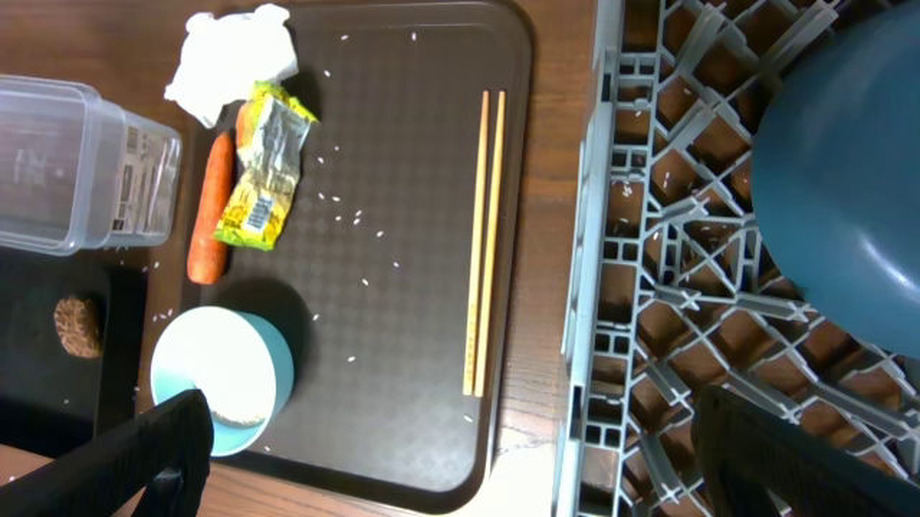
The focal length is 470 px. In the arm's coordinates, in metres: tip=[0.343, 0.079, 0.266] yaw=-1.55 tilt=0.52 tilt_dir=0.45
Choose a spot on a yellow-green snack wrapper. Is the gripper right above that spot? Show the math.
Yellow-green snack wrapper: at (276, 121)
Spot straight below the gripper: (539, 317)
Error right in the image ≈ -0.215 m
Error up in the image ≈ 0.158 m
Image right, in the arm's axes = (cos(yaw), sin(yaw)) = (cos(-1.55), sin(-1.55)) = (0.021, -1.000)
Image up, in the arm's axes = (-sin(yaw), cos(yaw)) = (1.000, 0.021)
Move = error right × image right + error up × image up = -0.215 × (0.021, -1.000) + 0.158 × (1.000, 0.021) = (0.153, 0.218) m
Target = tip + move = (0.343, 0.079) + (0.153, 0.218) = (0.496, 0.297) m
Distance to move = √(0.153² + 0.218²) = 0.266 m
Lined up (within 0.02 m)? 0.266 ≥ 0.02, so no
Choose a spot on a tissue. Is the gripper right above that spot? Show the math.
Tissue: at (237, 48)
Spot straight below the gripper: (539, 317)
Error right in the image ≈ -0.253 m
Error up in the image ≈ 0.225 m
Image right, in the arm's axes = (cos(yaw), sin(yaw)) = (cos(-1.55), sin(-1.55)) = (0.021, -1.000)
Image up, in the arm's axes = (-sin(yaw), cos(yaw)) = (1.000, 0.021)
Move = error right × image right + error up × image up = -0.253 × (0.021, -1.000) + 0.225 × (1.000, 0.021) = (0.220, 0.258) m
Target = tip + move = (0.343, 0.079) + (0.220, 0.258) = (0.563, 0.337) m
Distance to move = √(0.220² + 0.258²) = 0.339 m
Lined up (within 0.02 m)? 0.339 ≥ 0.02, so no
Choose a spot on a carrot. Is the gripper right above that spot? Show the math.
Carrot: at (209, 250)
Spot straight below the gripper: (539, 317)
Error right in the image ≈ -0.281 m
Error up in the image ≈ 0.051 m
Image right, in the arm's axes = (cos(yaw), sin(yaw)) = (cos(-1.55), sin(-1.55)) = (0.021, -1.000)
Image up, in the arm's axes = (-sin(yaw), cos(yaw)) = (1.000, 0.021)
Move = error right × image right + error up × image up = -0.281 × (0.021, -1.000) + 0.051 × (1.000, 0.021) = (0.045, 0.282) m
Target = tip + move = (0.343, 0.079) + (0.045, 0.282) = (0.388, 0.361) m
Distance to move = √(0.045² + 0.282²) = 0.286 m
Lined up (within 0.02 m)? 0.286 ≥ 0.02, so no
